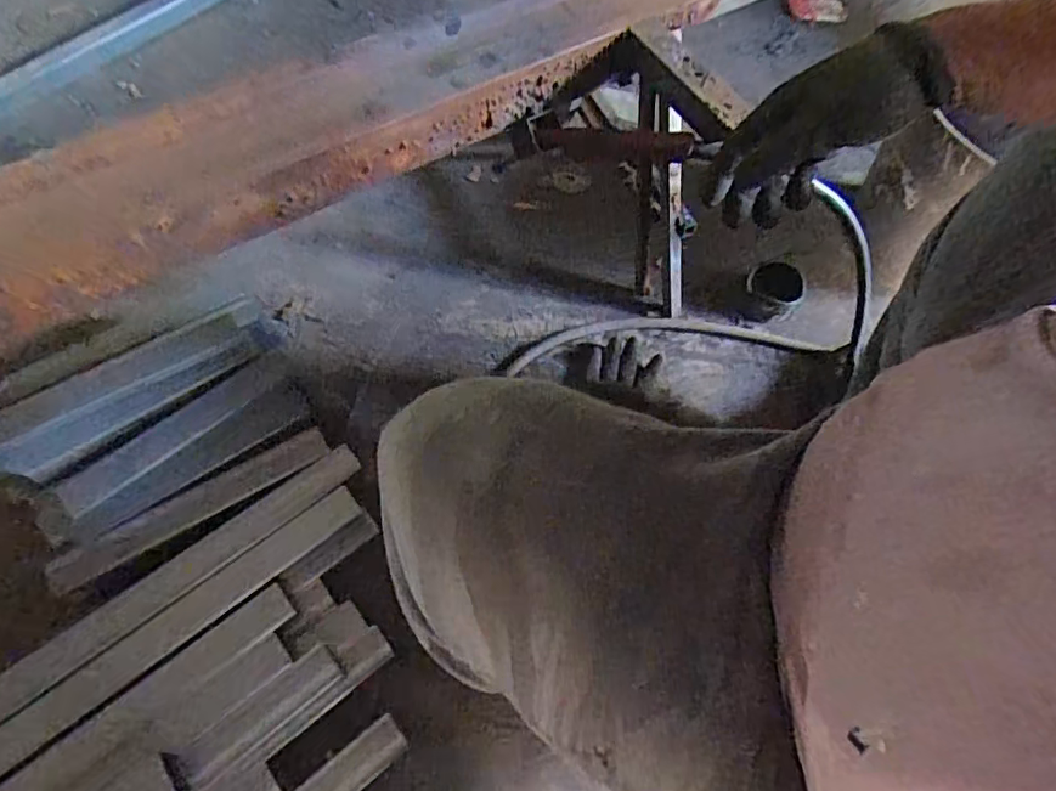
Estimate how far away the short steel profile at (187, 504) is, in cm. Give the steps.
Edge pixels: (49, 581), (325, 441)
Physical size ≈ 34.0 cm
Apparent size = √((325 - 49)² + (581 - 441)²) = 309 px
Focal length ≈ 680 px
Depth = focal length × physical size / apparent size = 680 × 34.0 / 309 = 74.8 cm
